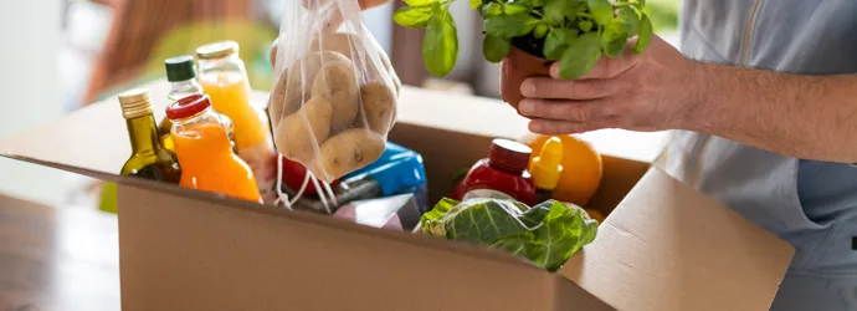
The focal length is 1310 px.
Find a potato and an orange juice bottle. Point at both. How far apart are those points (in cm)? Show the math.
Potato: pixel (298, 82), depth ≈ 136.6 cm
Orange juice bottle: pixel (237, 107), depth ≈ 147.8 cm
Gap across the image ≈ 8.3 cm
Depth gap = 147.8 - 136.6 = 11.2 cm
Total distance = √(gap across the image² + depth gap²) = √(8.3² + 11.2²) = 13.9 cm
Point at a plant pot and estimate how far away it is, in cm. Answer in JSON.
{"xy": [519, 74], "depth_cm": 123.6}
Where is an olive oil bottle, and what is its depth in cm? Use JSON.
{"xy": [145, 141], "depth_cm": 134.9}
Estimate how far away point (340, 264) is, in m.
1.204
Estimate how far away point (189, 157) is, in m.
1.300
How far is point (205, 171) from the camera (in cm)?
130.7
